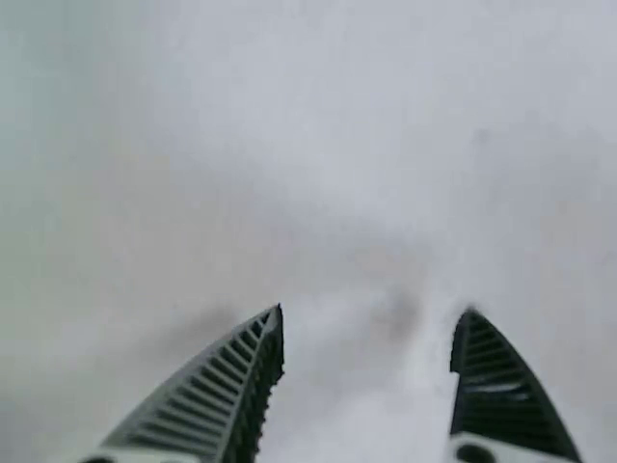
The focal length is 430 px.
distance from camera to pixel column 68, row 297? Round it. Don't use digits.
Answer:
Fourteen centimetres
I'm checking: pixel column 239, row 276 further than 30 centimetres from the camera? (yes/no)
Answer:
No
Distance, pixel column 68, row 297 to pixel column 13, row 165? Round it. Don't use digits.
Answer:
Five centimetres
How far away does pixel column 326, row 335 sit from the point where this was shot? Round it. Don't use digits.
Answer:
Fourteen centimetres
If I'm looking through this camera, how far away is pixel column 13, row 165? Round it. Don't use digits.
Answer:
Fourteen centimetres
